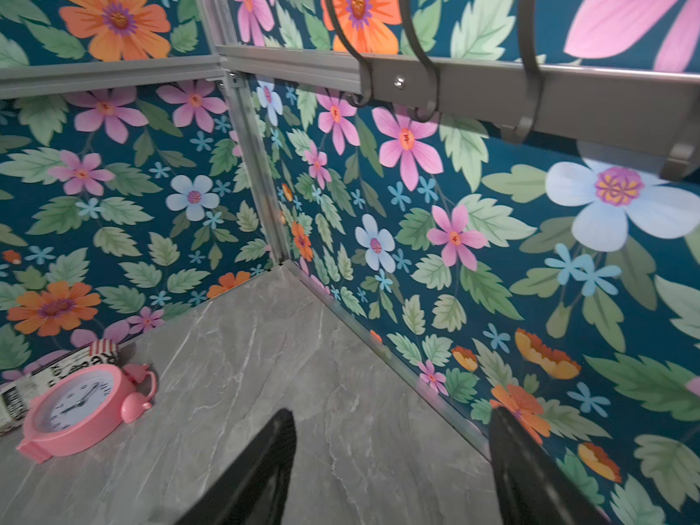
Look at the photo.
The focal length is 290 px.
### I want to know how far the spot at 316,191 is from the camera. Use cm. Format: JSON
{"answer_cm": 50.4}

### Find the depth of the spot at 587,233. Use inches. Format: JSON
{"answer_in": 7.9}

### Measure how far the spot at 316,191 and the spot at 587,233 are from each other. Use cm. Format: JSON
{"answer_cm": 39.2}

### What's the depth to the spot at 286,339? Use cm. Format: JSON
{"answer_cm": 55.9}

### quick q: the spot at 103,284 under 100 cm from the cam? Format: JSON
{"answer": true}

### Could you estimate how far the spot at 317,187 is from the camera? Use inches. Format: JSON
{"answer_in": 19.5}

